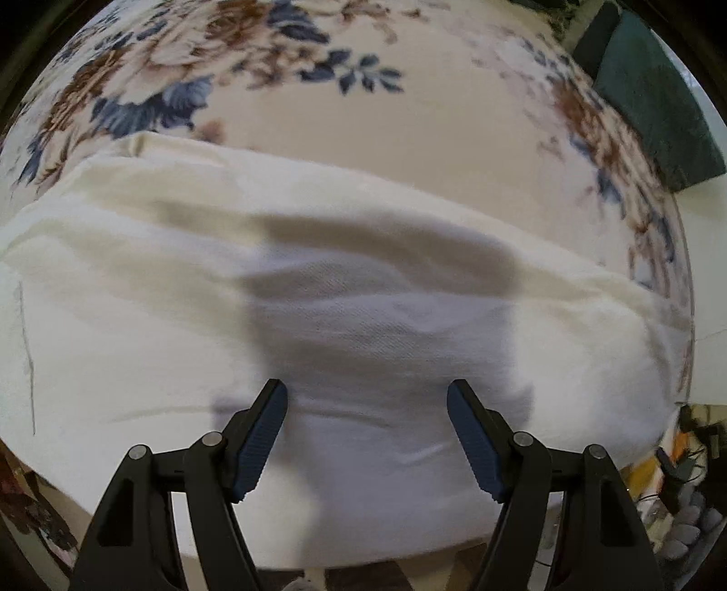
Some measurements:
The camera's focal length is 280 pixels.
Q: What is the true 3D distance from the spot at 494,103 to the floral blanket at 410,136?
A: 0.093 m
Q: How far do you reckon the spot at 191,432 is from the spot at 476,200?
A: 0.193 m
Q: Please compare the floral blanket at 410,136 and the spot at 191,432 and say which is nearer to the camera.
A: the spot at 191,432
